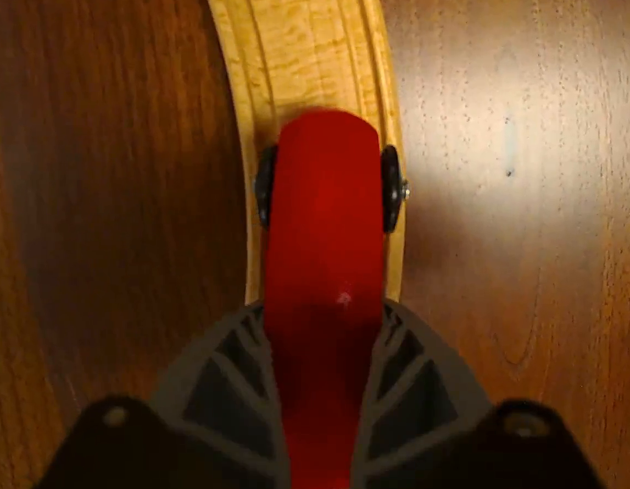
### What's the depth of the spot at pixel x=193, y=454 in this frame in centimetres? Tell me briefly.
Estimated at 7.5 centimeters.

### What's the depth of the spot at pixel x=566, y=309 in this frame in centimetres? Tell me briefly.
Estimated at 15.3 centimeters.

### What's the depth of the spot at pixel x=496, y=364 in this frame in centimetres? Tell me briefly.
Estimated at 15.8 centimeters.

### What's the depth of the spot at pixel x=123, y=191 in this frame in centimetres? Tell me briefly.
Estimated at 14.6 centimeters.

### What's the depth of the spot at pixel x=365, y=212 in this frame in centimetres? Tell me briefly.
Estimated at 11.1 centimeters.

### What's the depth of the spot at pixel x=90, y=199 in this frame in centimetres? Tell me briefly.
Estimated at 14.7 centimeters.

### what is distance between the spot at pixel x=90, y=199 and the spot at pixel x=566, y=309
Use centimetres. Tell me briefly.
Straight line: 13.9 centimeters.

